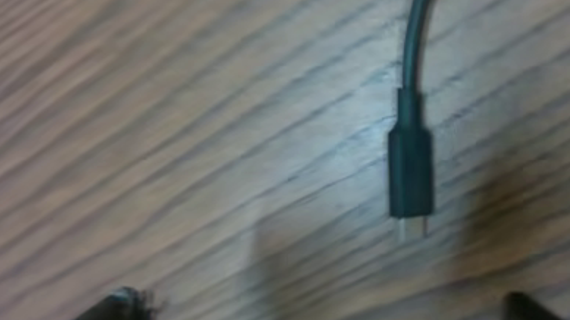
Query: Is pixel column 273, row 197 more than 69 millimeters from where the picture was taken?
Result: Yep.
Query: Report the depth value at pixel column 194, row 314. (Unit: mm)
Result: 155 millimeters.
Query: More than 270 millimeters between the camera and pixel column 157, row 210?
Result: Nope.
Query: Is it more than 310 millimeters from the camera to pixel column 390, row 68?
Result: Nope.
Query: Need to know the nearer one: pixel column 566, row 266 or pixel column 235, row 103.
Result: Pixel column 566, row 266.
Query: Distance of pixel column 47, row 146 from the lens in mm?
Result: 172 millimeters.
